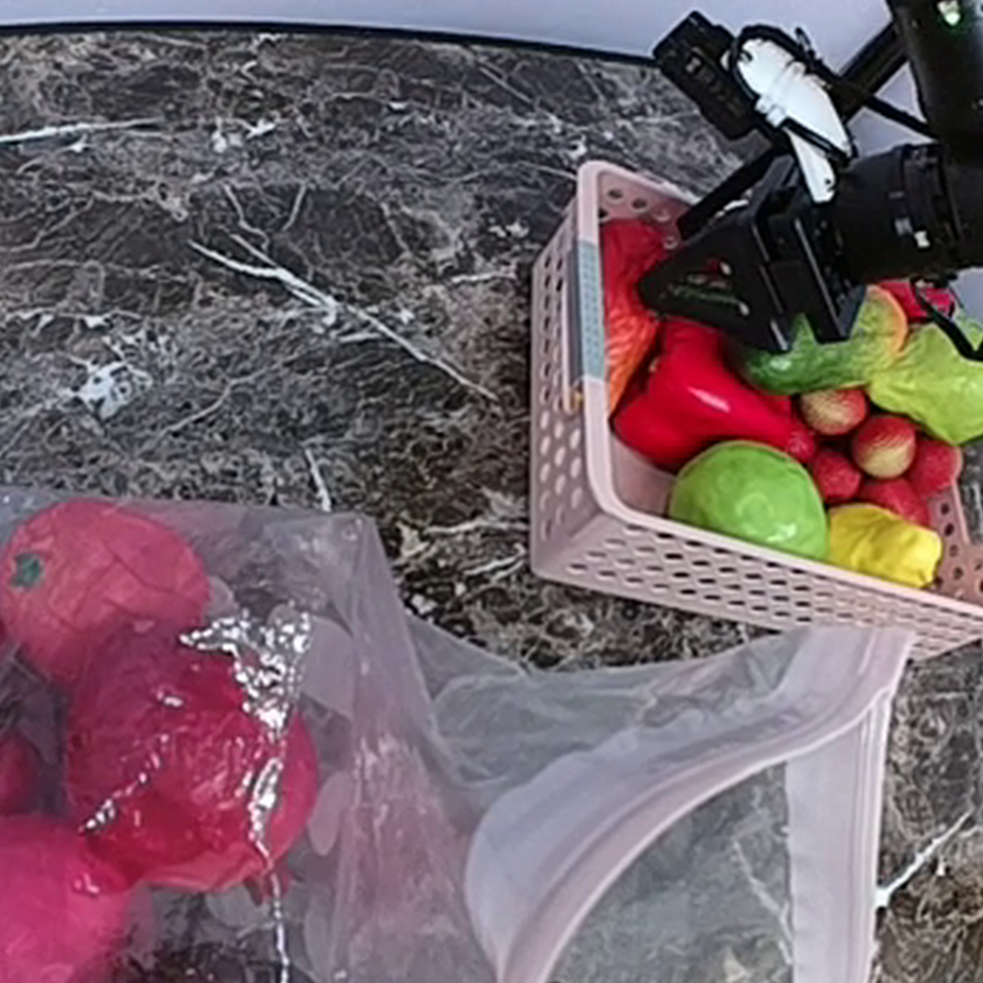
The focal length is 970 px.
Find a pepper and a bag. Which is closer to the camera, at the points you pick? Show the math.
Pepper: at (693, 402), depth ≈ 45.9 cm
Bag: at (128, 868), depth ≈ 23.2 cm
Comparison: 23.2 < 45.9
Closer to the camera: bag
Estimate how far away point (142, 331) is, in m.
0.41
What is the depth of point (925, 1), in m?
0.30
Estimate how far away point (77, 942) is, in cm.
21.5
